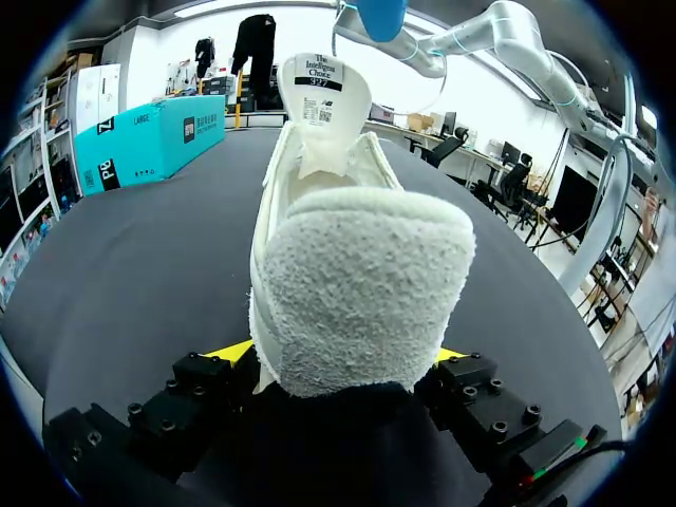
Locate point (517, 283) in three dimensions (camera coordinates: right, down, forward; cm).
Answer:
(23.5, 3.2, 21.8)

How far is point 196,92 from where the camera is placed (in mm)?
1941

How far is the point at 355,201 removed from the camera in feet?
0.15

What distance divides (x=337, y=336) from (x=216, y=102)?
2.279ft

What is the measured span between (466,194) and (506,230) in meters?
0.15

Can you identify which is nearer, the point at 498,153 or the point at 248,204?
the point at 248,204

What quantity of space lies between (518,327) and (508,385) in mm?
73

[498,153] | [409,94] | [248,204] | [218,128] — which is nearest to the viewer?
[248,204]

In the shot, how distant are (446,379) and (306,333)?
56 millimetres

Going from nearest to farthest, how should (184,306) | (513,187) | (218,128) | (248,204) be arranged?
(184,306) < (248,204) < (218,128) < (513,187)

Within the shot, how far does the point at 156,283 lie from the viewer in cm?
14.4

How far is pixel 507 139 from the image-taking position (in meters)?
2.98

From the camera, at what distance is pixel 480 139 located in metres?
3.03

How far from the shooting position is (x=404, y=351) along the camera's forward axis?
6.0cm

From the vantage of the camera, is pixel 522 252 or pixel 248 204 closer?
pixel 248 204

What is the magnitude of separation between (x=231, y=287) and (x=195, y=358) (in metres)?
0.10

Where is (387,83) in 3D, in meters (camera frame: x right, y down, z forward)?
(0.733, -2.507, 2.408)

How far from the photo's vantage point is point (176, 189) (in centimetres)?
27.7

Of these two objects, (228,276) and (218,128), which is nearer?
(228,276)

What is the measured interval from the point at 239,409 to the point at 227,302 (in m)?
0.09

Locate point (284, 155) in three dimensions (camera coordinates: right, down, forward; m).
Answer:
(-0.029, -0.058, 0.113)

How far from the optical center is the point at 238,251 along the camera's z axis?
0.627ft

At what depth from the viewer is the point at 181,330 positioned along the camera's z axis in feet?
0.40
